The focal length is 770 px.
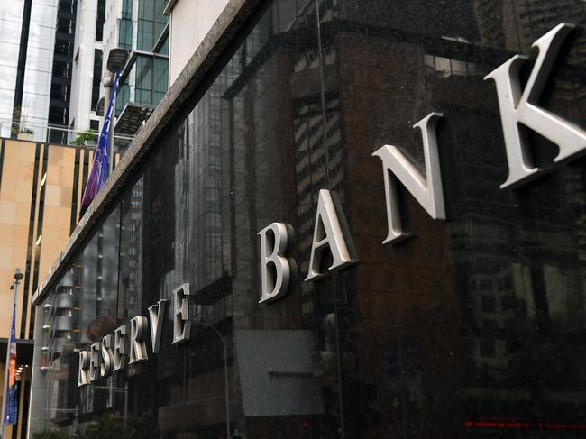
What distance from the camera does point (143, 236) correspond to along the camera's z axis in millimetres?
9023

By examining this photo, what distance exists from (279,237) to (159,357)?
297 cm

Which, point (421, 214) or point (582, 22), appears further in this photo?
point (421, 214)

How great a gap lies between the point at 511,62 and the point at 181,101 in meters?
5.27

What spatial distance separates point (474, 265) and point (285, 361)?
6.74 feet

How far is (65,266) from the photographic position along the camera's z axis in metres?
13.9

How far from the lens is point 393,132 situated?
169 inches

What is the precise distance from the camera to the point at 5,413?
89.8ft

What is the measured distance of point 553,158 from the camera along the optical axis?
10.4 feet

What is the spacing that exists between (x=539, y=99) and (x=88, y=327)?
9.03m

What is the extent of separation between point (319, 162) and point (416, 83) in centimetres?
110

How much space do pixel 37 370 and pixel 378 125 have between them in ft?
44.2

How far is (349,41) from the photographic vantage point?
4.85m

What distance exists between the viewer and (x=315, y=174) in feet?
16.8

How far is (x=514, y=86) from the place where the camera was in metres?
3.39

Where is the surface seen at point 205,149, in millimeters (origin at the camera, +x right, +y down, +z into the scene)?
(-838, -670, 7301)

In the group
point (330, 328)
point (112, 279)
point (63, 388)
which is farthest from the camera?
point (63, 388)

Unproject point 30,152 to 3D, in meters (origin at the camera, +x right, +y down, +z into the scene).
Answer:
(-17.10, -4.34, 49.84)

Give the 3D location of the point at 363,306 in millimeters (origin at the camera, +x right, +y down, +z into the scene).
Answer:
(407, 503, 4410)

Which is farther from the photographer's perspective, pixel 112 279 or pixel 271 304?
pixel 112 279

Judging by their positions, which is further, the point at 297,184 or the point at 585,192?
the point at 297,184

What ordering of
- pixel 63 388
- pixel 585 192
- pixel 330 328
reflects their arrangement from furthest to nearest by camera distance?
pixel 63 388 > pixel 330 328 > pixel 585 192

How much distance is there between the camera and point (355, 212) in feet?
14.9
